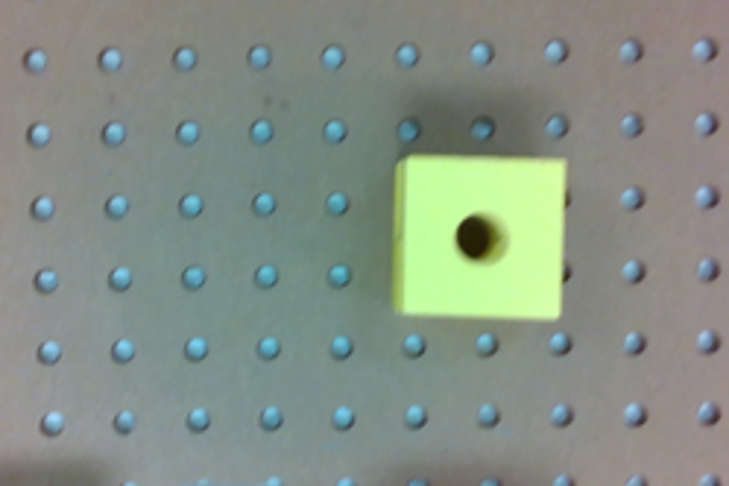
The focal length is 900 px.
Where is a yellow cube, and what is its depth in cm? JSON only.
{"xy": [478, 218], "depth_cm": 29.5}
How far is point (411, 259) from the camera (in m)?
0.280
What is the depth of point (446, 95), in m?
0.307
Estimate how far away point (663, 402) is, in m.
0.313
